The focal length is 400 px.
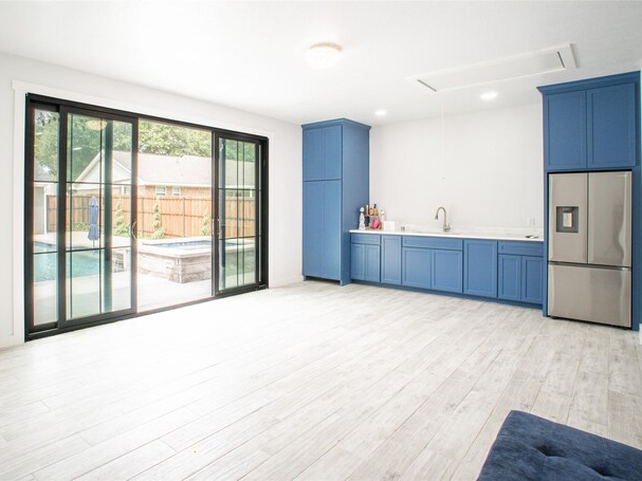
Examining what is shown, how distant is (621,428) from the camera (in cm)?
226

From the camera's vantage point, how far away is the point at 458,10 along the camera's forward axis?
2808 mm

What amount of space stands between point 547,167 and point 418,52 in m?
2.13

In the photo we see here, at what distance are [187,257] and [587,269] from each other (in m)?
5.90

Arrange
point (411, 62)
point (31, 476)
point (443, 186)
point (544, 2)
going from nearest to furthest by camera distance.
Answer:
1. point (31, 476)
2. point (544, 2)
3. point (411, 62)
4. point (443, 186)

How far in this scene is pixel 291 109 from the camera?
18.5ft

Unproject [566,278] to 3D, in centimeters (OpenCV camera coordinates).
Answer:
(276, 43, 443)

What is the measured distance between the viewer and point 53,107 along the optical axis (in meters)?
3.96

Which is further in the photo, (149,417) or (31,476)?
(149,417)

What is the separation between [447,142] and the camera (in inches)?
238

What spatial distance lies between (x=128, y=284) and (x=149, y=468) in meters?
2.99

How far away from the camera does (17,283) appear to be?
12.1 feet

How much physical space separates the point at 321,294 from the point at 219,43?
3.54 metres

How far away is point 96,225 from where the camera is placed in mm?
4247

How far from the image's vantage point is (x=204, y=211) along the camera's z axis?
9173mm

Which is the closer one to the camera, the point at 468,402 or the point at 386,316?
the point at 468,402

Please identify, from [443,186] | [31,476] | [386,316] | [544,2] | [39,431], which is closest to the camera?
[31,476]

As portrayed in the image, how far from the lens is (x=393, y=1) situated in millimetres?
2714

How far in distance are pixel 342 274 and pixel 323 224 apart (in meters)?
0.88

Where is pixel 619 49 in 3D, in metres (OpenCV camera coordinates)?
(2.62, -1.68, 3.45)

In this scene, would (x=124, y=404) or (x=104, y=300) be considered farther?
(x=104, y=300)

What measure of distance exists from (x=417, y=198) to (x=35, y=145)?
4986 mm

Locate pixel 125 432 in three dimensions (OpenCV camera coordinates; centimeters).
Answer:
(-110, 108, 225)
